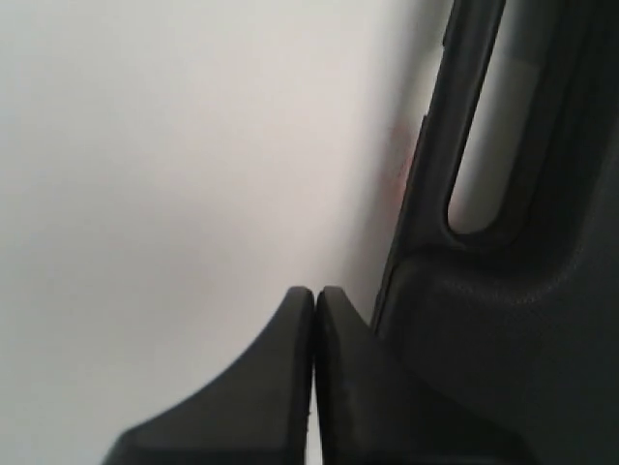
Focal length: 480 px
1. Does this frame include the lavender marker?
Nope
2. The case at pixel column 503, row 350 is how far from the camera in centimetres? It may not be in the frame, in which case answer null.
Its depth is about 15.0 centimeters.
